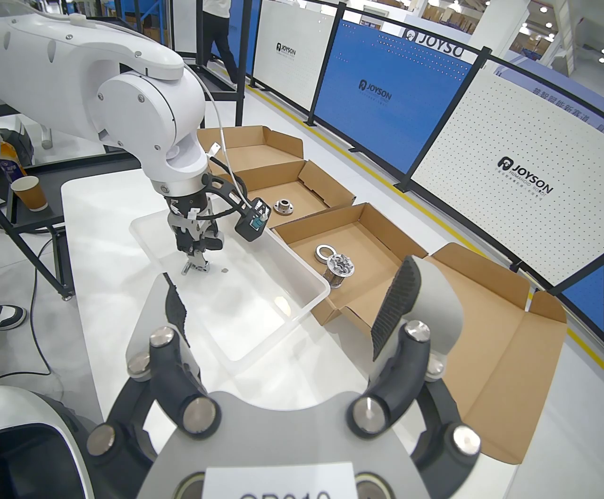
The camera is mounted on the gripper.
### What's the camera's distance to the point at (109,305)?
0.354m, roughly.

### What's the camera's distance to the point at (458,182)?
1.733m, roughly.

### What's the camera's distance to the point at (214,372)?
0.325m, roughly.

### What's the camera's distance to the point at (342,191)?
0.637m, roughly.

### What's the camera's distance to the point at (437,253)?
0.511m, roughly.

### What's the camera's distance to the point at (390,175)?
2.207m, roughly.

